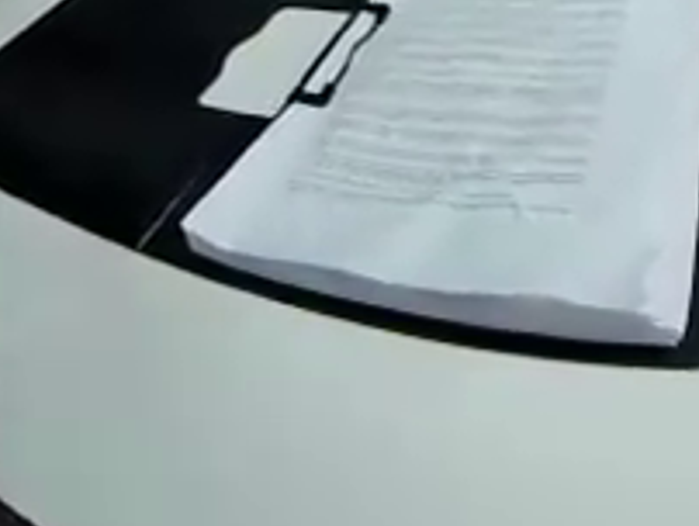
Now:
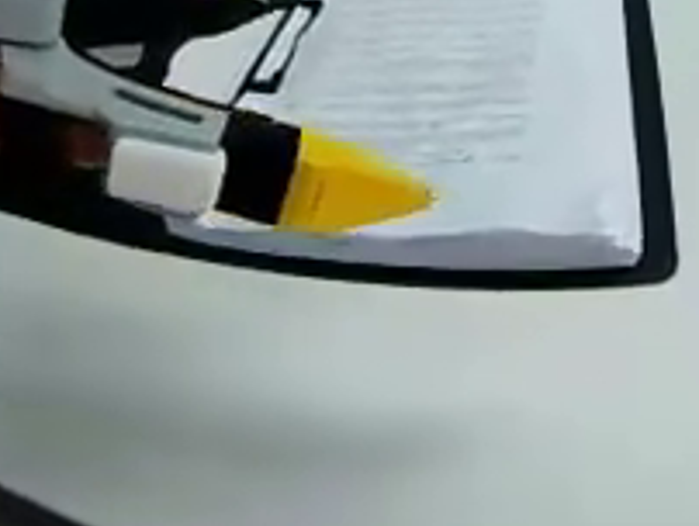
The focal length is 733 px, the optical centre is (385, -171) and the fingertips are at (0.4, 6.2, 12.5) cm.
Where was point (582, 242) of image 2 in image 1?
[620, 317]
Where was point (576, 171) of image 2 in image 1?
[628, 230]
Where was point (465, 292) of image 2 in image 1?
[492, 354]
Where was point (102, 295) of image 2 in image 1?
[118, 305]
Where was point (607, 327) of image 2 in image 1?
[642, 409]
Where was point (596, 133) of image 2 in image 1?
[657, 186]
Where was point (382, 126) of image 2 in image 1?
[429, 157]
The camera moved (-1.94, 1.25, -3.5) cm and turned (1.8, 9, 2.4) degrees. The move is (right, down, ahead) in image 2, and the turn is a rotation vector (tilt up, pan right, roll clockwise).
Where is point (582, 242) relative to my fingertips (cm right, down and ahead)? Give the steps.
Match in image 1: (620, 317)
Lens distortion: too large to triangulate
Depth ≈ 24.8 cm
Right of the camera ≈ 7.7 cm
Down from the camera ≈ 16.3 cm
From the fingertips = (right, down, depth) − fingertips = (7.7, 16.3, 24.8) − (0.4, 6.2, 12.5) = (7.3, 10.1, 12.3) cm
Would the fingertips close on that exact spot? no
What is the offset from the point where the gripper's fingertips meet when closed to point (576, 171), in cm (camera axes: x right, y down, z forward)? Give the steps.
Match in image 1: (628, 230)
Lens distortion: too large to triangulate
Depth ≈ 28.5 cm
Right of the camera ≈ 8.2 cm
Down from the camera ≈ 14.8 cm
From the fingertips = (right, down, depth) − fingertips = (8.2, 14.8, 28.5) − (0.4, 6.2, 12.5) = (7.8, 8.6, 16.0) cm
Would the fingertips close on that exact spot? no
